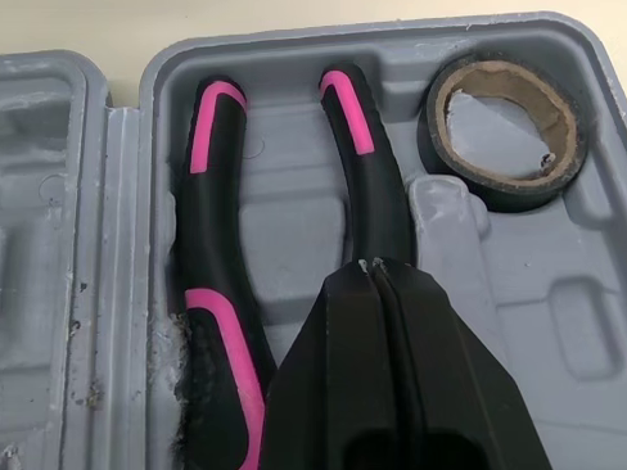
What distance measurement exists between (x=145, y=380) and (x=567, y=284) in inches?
3.74

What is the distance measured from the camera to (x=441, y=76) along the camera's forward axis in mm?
127

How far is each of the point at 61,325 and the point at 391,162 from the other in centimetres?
7.9

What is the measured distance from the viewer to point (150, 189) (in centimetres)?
11.4

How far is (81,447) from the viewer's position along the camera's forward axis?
97mm

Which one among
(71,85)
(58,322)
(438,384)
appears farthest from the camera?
(71,85)

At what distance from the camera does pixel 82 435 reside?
97mm

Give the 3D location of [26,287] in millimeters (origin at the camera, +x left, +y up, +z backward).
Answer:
(65, -12, -117)

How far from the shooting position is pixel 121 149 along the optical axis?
0.389ft

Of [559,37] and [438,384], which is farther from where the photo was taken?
[559,37]

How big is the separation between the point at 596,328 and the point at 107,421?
10.6 cm

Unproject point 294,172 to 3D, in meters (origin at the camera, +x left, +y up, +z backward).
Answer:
(0.005, 0.016, -0.132)

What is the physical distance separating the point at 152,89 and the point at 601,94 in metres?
0.111

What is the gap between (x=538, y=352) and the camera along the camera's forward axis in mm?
112

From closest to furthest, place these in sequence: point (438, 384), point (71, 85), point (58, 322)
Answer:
point (438, 384) < point (58, 322) < point (71, 85)

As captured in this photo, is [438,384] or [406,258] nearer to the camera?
[438,384]

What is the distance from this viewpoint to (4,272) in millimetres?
118

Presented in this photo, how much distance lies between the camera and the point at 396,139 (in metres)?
0.135

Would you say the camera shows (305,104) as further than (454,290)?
Yes

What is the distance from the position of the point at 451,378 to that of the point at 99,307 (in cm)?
7.6

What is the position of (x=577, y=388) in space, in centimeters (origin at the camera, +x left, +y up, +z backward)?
(-5.8, -3.4, -10.8)

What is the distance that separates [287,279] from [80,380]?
48 millimetres

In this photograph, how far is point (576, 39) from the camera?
12.7 cm
